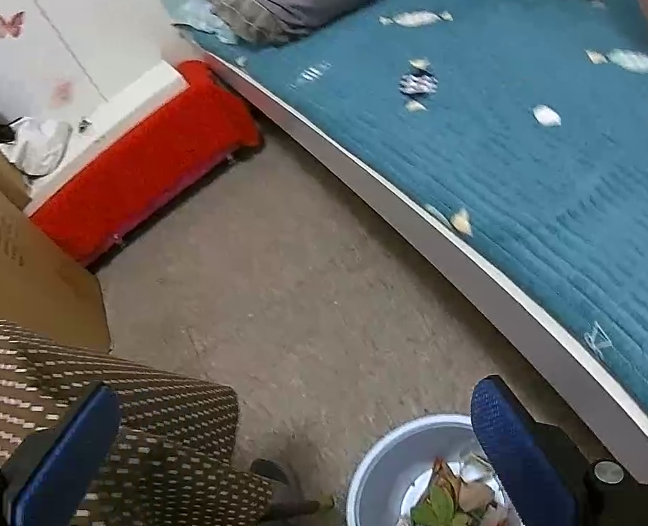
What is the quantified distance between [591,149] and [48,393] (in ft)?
2.154

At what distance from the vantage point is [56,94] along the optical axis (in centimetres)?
131.5

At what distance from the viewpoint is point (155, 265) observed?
54.38 inches

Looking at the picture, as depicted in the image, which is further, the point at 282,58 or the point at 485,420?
the point at 282,58

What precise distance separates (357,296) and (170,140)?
0.792 metres

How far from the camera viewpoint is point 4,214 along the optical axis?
1025mm

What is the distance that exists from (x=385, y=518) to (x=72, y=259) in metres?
1.264

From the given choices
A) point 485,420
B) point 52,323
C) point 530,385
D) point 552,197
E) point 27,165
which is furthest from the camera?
point 27,165

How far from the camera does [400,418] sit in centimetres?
83.9

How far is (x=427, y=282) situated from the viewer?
39.02 inches

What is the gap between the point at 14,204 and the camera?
1.162 m

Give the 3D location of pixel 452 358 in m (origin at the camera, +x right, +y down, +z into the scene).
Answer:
(0.268, 0.196, 0.871)

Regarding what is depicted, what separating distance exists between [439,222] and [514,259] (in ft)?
0.418

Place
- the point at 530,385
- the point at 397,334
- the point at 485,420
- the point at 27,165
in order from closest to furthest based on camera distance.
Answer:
the point at 485,420 < the point at 530,385 < the point at 397,334 < the point at 27,165

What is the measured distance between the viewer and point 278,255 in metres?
1.208

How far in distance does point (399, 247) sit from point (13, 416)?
951 mm

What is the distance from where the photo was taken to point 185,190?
1551 mm

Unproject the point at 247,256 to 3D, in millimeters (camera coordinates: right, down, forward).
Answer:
(-216, -18, 1245)

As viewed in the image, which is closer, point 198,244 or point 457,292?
point 457,292

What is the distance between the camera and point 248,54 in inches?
41.94

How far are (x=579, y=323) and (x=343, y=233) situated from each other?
0.806 metres

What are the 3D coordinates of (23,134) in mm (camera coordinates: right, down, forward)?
(-994, -431, 1173)

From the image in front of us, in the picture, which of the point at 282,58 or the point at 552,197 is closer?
the point at 552,197
